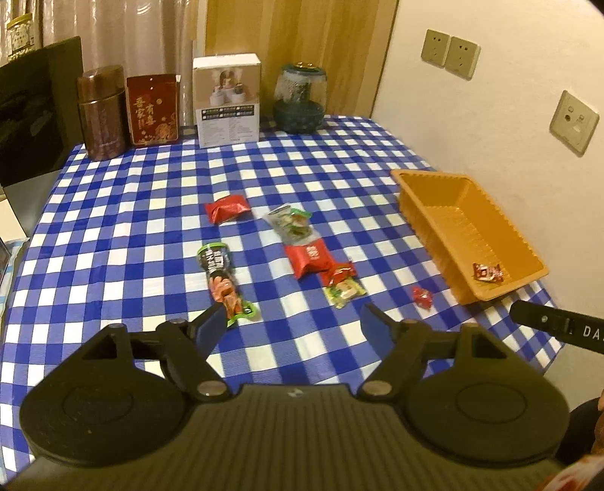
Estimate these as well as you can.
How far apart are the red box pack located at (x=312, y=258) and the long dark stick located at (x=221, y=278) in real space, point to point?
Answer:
Roughly 11.3 centimetres.
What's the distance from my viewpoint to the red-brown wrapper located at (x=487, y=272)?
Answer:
Roughly 37.5 centimetres.
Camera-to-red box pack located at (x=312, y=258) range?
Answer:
Roughly 34.7 centimetres.
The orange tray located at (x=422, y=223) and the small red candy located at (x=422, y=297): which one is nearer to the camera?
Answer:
The small red candy.
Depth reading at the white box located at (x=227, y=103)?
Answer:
Roughly 51.3 centimetres.
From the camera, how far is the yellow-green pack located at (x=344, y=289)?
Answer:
Roughly 33.4 centimetres.
